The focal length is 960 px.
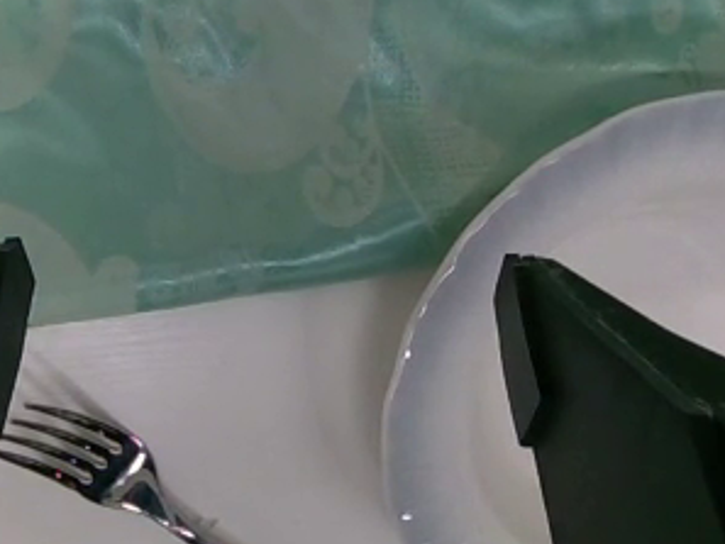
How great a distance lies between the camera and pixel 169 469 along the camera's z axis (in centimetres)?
32.7

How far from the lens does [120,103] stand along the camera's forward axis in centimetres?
27.1

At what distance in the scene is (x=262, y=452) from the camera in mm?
336

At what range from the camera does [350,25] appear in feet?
0.93

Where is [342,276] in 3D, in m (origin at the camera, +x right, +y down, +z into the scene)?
(-0.007, 0.001, 0.307)

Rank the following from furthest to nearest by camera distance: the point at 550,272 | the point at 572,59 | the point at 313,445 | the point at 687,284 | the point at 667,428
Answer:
1. the point at 687,284
2. the point at 313,445
3. the point at 572,59
4. the point at 550,272
5. the point at 667,428

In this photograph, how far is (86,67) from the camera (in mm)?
265

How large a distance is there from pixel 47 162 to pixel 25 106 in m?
0.02

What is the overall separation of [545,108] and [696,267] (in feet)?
0.32

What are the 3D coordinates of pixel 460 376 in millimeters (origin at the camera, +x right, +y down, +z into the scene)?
(31, 33, 316)

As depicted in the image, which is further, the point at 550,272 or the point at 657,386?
the point at 550,272

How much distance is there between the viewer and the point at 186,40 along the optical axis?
0.890 ft

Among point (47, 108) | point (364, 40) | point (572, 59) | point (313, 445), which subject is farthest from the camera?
point (313, 445)

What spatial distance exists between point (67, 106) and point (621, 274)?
0.20m

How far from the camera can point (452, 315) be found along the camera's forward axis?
29.8 cm

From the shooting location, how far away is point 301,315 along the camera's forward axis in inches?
12.63

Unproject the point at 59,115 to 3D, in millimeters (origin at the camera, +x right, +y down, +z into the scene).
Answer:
(-87, -45, 267)

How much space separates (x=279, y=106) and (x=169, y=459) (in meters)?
0.13

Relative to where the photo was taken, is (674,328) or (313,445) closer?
(313,445)

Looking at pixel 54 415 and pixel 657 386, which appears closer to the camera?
pixel 657 386

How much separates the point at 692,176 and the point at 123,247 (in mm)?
180

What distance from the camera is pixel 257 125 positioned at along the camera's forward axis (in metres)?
0.29

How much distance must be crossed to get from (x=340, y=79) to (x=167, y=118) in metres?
0.05
